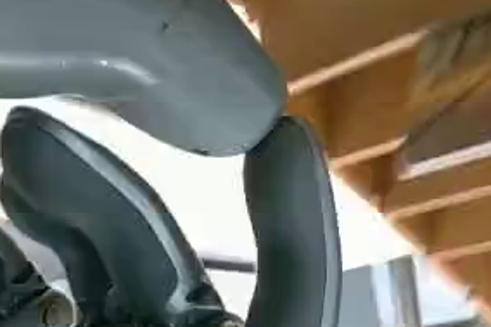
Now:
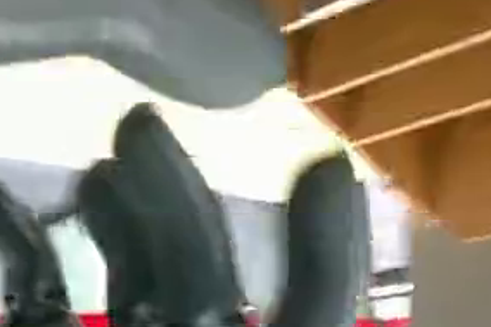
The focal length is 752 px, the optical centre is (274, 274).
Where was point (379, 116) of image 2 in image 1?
[462, 232]
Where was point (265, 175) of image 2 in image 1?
hidden
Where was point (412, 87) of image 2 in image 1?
out of view
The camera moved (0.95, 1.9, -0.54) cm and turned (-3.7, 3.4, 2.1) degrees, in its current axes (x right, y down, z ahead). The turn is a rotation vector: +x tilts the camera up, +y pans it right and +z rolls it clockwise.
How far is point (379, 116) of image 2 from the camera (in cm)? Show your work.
In image 1: (462, 232)
Lens distortion: small
Without the rotation = (462, 232) rotated by (3.7, -3.4, -2.1) degrees = (414, 178)
Parallax in y = 178 - 116 = 62 px
Pixels from centre = 178 - 274 = -96 px
Depth = (focal length · move down - pixels from centre · move ahead) / parallax = (752 · 1.9 - (-96) · (-0.54)) / 62 = (1428.8 - 51.84) / 62 = 1376.96 / 62 = 22.2 cm
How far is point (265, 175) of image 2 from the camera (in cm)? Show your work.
In image 1: hidden, so can't triangulate
Depth by eye ≈ 69.5 cm
